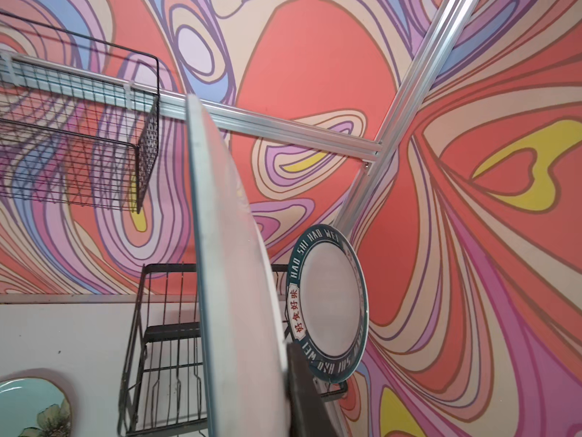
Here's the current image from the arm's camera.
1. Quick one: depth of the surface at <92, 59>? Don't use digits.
Thirty-three centimetres.
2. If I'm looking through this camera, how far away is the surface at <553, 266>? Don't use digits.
Twenty-eight centimetres.
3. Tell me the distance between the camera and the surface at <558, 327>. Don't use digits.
Twenty-eight centimetres.
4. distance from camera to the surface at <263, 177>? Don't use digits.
Fifty-two centimetres.
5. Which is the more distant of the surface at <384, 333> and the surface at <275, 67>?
The surface at <384, 333>.
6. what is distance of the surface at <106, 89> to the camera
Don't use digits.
Thirty-two centimetres.
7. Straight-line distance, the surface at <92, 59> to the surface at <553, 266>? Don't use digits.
Sixty-three centimetres.
